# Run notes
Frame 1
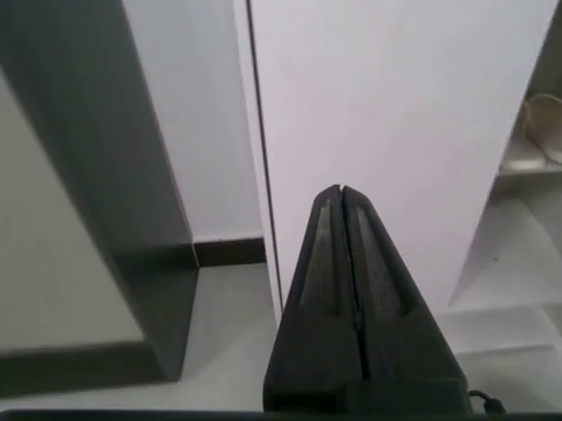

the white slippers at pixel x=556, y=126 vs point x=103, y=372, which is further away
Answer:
point x=103, y=372
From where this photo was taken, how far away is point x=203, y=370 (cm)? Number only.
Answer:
62
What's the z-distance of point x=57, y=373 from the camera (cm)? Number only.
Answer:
62
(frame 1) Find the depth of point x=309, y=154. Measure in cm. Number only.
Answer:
35
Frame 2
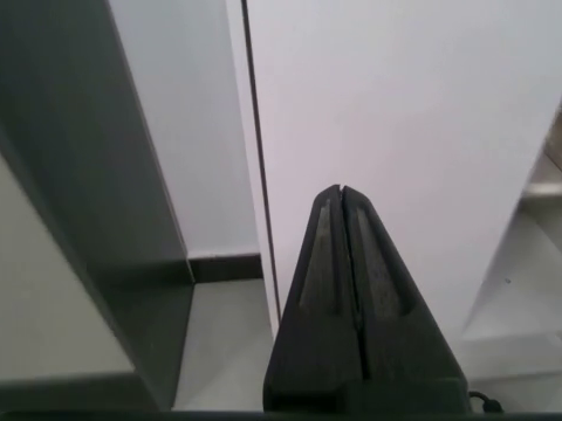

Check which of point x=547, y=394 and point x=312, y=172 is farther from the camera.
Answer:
point x=547, y=394
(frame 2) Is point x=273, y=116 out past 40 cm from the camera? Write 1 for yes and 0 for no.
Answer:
0
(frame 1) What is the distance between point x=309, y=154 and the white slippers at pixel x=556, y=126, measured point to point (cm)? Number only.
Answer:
36
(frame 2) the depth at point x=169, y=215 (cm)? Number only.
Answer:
64
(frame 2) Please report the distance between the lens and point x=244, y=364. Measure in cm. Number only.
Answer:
63
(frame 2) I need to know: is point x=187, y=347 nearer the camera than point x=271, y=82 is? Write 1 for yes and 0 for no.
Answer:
0
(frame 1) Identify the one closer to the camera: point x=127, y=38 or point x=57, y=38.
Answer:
point x=57, y=38
